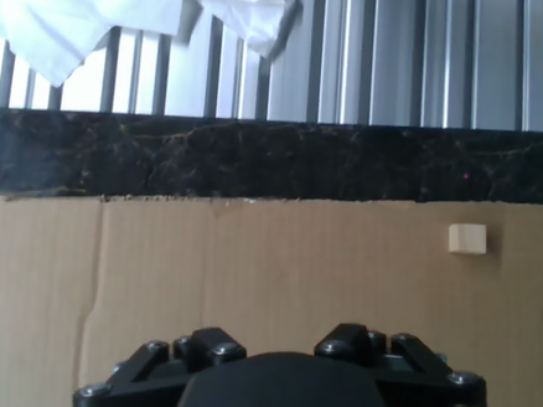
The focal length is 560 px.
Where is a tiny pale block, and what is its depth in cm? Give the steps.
Location: (466, 233)
Opposite edges: (449, 238), (485, 238)
Size in pixels = 485 - 449 = 36 px
True size ≈ 2.4 cm
Distance from the camera = focal length * true size / size in pixels = 560 * 2.4 / 36 = 37.3 cm
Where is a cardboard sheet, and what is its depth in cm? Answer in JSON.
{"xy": [45, 282], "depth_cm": 40.5}
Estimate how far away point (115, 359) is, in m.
0.40
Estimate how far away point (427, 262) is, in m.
0.41
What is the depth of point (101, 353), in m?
0.40
